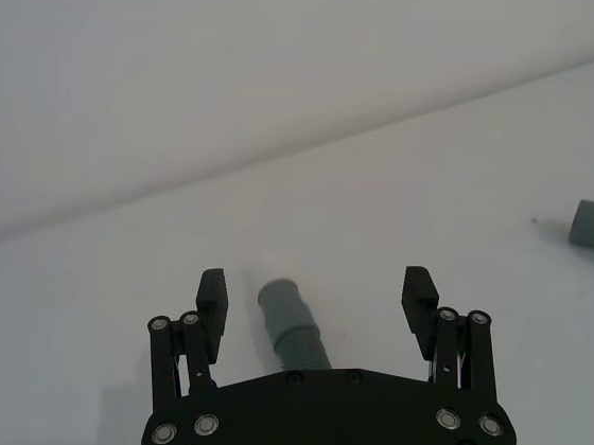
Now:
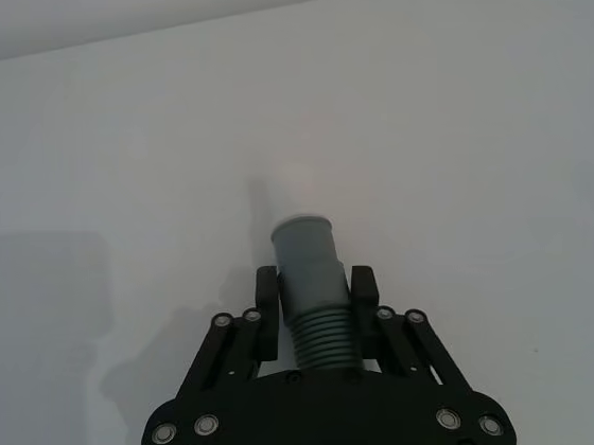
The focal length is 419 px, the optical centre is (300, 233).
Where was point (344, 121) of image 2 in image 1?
[323, 219]
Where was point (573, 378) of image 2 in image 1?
[505, 362]
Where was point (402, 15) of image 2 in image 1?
[356, 151]
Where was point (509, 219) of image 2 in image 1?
[445, 266]
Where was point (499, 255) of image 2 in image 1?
[440, 289]
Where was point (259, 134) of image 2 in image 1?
[266, 235]
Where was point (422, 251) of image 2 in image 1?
[385, 292]
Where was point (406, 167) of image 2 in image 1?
[369, 242]
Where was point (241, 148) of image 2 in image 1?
[254, 245]
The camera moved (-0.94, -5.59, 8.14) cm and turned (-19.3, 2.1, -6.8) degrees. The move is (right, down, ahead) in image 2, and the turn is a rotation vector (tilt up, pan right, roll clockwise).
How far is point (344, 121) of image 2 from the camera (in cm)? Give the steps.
In image 1: (323, 219)
Lens distortion: small
With the camera's turn undone = (323, 219) rotated by (19.3, -2.1, 6.8) degrees = (319, 73)
Parallax in y = 73 - 121 = -48 px
Pixels from centre = 73 - 233 = -160 px
Depth = (focal length * move down - pixels from centre * move ahead) / parallax = (419 * (-5.59) - (-160) * 8.14) / (-48) = (-2342.21 - (-1302.4)) / (-48) = -1039.81 / (-48) = 21.7 cm
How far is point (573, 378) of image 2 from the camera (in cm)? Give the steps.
In image 1: (505, 362)
Lens distortion: small
With the camera's turn undone = (505, 362) rotated by (19.3, -2.1, 6.8) degrees = (469, 237)
Parallax in y = 237 - 378 = -141 px
Pixels from centre = 237 - 233 = 4 px
Depth = (focal length * move down - pixels from centre * move ahead) / parallax = (419 * (-5.59) - 4 * 8.14) / (-141) = (-2342.21 - 32.56) / (-141) = -2374.77 / (-141) = 16.8 cm
